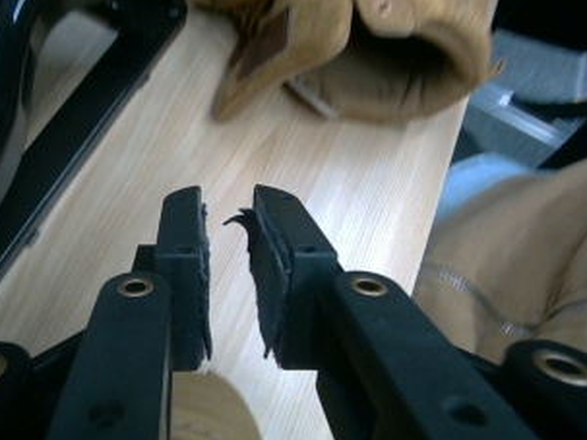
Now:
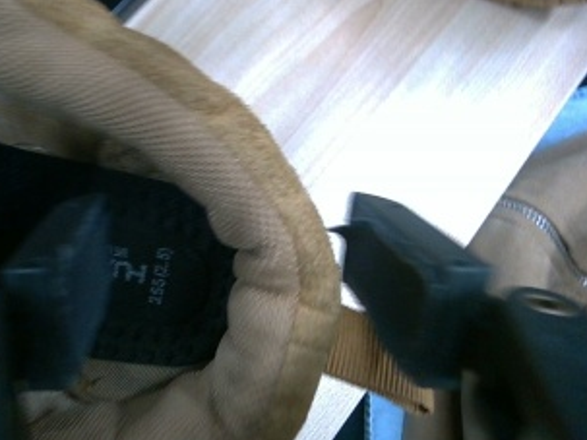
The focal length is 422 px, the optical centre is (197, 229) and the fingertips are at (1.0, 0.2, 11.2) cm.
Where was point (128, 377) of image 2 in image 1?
out of view
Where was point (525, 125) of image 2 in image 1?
[417, 215]
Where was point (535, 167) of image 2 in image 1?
[442, 234]
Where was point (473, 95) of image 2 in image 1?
[368, 202]
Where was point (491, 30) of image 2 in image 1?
[366, 144]
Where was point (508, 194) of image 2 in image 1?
[426, 262]
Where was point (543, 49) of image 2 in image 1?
[411, 152]
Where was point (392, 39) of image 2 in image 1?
[291, 168]
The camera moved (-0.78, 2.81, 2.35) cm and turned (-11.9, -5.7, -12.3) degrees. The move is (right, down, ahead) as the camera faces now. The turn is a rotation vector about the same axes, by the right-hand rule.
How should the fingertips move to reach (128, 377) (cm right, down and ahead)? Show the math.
Same point in image 1: out of view, so can't triangulate
Estimated depth ≈ 15.8 cm
Right of the camera = (x − centre x) × depth ÷ focal length = (128 − 197) × 15.8 ÷ 422 = -2.6 cm
Down from the camera = (y − centre y) × depth ÷ focal length = (377 − 229) × 15.8 ÷ 422 = 5.5 cm
Offset = (right, down, depth) − fingertips = (-2.6, 5.5, 15.8) − (1.0, 0.2, 11.2) = (-3.6, 5.3, 4.6) cm
Between the fingers? no
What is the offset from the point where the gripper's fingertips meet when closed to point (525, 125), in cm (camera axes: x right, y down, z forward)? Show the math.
Same point in image 1: (417, 215)
Lens distortion: small
Corrected for the turn = (417, 215) rotated by (11.9, 5.7, 12.3) degrees = (485, 179)
Parallax in y = 179 − 125 = 54 px
Pixels from centre = 179 − 229 = -50 px
Depth = (focal length × move down − pixels from centre × move ahead) ÷ parallax = (422 × 2.81 − (-50) × 2.35) ÷ 54 = (1185.82 − (-117.5)) ÷ 54 = 1303.32 ÷ 54 = 24.1 cm
Right of the camera ≈ 18.9 cm
Down from the camera ≈ -6.0 cm
Offset = (right, down, depth) − fingertips = (18.9, -6.0, 24.1) − (1.0, 0.2, 11.2) = (17.9, -6.2, 12.9) cm
Between the fingers? no
